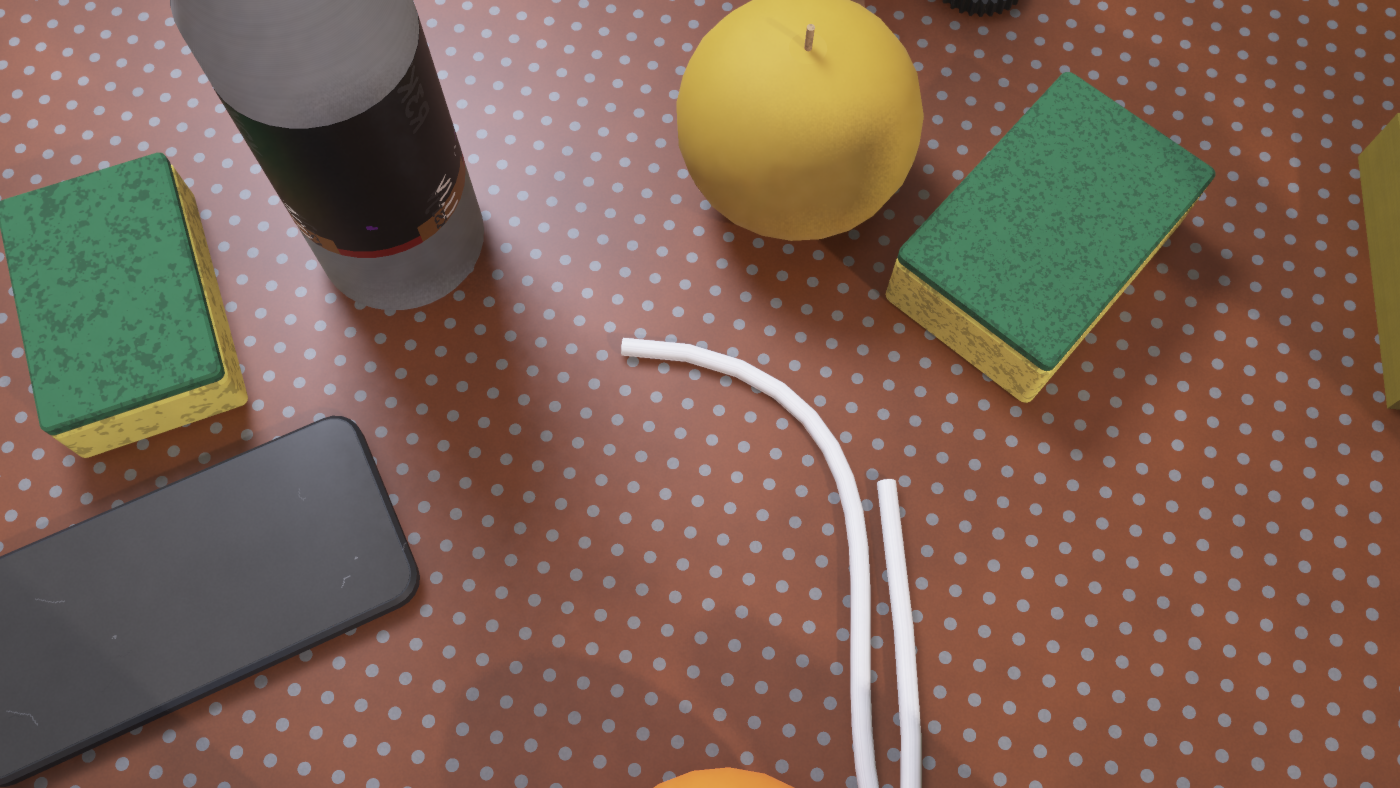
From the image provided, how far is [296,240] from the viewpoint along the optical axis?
1.494 ft

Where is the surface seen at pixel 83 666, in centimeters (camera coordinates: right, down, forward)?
(-19.2, 8.5, 39.2)

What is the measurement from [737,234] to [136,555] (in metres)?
0.230

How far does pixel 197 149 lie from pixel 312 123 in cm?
15.8

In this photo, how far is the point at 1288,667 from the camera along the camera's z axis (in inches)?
15.77

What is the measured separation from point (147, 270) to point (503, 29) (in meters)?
0.164

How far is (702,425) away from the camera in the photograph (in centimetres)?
43.0

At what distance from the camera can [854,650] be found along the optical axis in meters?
0.397

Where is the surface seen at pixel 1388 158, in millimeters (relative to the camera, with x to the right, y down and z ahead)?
(245, -84, 447)

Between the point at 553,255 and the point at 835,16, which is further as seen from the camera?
the point at 553,255

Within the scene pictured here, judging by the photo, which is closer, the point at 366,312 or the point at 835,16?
the point at 835,16

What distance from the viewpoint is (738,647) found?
1.320 ft

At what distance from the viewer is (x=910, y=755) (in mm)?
384

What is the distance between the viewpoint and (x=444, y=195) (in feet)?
1.320

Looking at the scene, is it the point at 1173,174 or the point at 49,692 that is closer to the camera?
the point at 49,692

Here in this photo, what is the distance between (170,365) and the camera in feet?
1.330

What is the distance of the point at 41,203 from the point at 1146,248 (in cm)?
37.2
